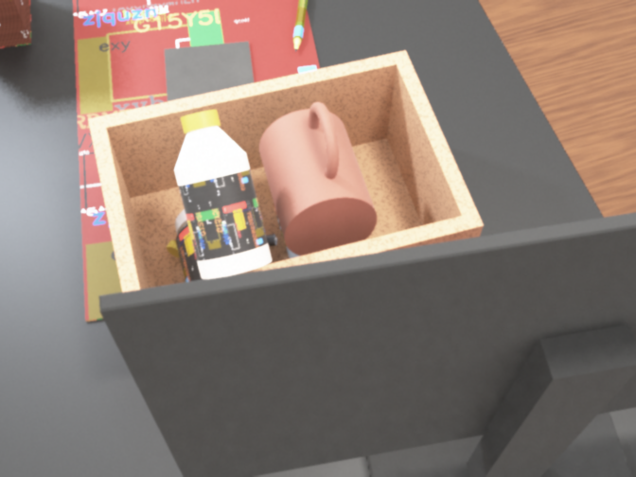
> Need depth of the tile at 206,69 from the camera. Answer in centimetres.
95.0
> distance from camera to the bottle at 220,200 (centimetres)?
68.1
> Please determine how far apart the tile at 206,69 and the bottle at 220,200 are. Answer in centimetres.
31.5
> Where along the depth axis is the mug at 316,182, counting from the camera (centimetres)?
71.4
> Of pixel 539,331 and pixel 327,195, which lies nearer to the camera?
pixel 539,331
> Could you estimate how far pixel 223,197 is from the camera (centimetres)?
68.1
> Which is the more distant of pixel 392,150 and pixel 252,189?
pixel 392,150
